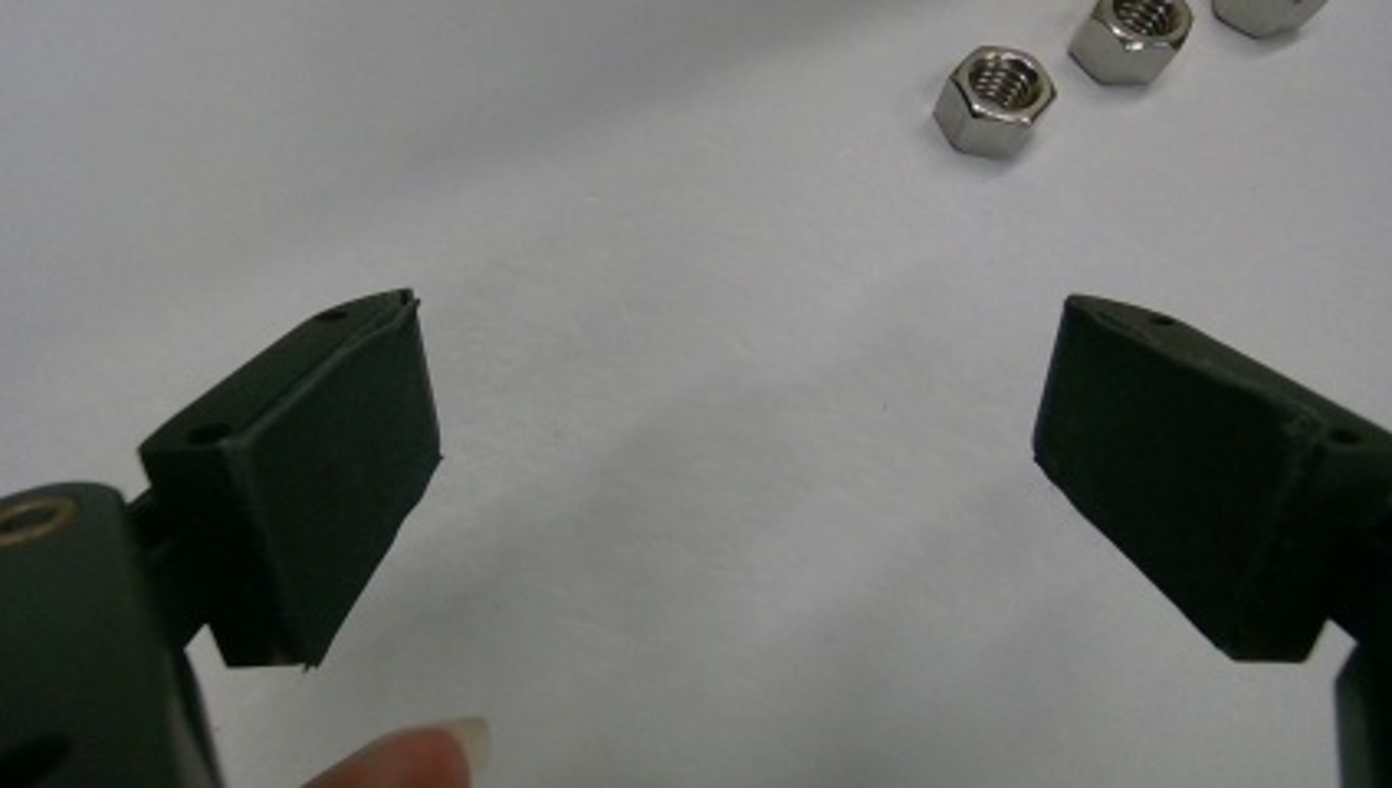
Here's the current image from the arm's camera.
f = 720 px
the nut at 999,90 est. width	21 mm
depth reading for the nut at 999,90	160 mm
